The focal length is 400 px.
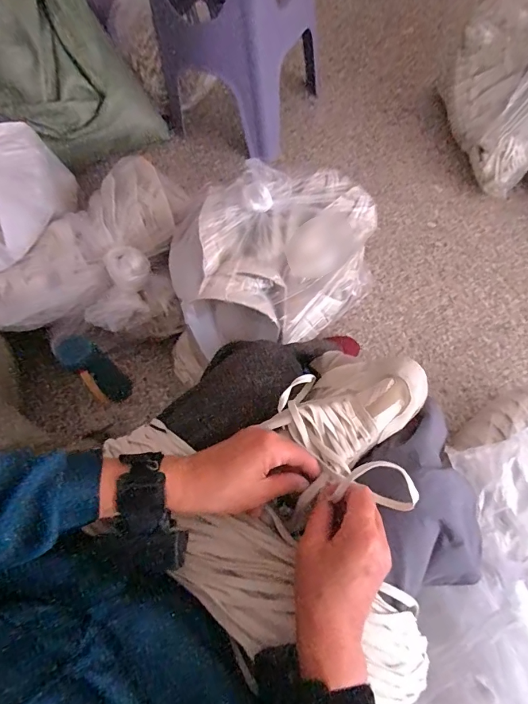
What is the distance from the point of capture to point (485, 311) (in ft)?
3.064

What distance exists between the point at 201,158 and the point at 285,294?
68.0cm

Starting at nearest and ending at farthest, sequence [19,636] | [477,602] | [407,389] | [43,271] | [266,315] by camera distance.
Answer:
[19,636] → [407,389] → [477,602] → [266,315] → [43,271]

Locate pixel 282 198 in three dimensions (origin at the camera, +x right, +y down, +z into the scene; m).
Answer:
(0.036, -0.282, 0.746)

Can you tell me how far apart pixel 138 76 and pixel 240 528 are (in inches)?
48.10

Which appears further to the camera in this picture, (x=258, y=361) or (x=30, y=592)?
(x=258, y=361)

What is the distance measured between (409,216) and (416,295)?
0.783 ft

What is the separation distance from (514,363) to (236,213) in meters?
0.697

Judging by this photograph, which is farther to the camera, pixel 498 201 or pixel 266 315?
pixel 498 201

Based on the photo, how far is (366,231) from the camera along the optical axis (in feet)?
2.518

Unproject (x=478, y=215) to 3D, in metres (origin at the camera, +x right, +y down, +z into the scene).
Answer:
(0.575, -0.363, 1.042)

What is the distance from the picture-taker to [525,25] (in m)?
0.892

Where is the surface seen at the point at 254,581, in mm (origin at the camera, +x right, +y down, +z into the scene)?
(-7, 202, 344)

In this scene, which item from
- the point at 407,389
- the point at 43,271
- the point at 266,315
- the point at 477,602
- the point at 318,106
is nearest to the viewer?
the point at 407,389

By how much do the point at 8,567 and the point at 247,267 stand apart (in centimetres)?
55.5

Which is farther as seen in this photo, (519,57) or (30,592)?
(519,57)

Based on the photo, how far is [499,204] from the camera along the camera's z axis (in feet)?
3.413

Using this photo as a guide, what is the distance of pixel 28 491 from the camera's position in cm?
30.3

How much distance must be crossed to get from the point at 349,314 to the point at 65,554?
77.8 cm

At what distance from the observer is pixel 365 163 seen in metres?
1.144

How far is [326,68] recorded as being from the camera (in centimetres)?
129.1

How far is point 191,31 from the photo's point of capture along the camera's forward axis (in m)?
1.056

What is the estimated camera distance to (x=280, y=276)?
0.726m
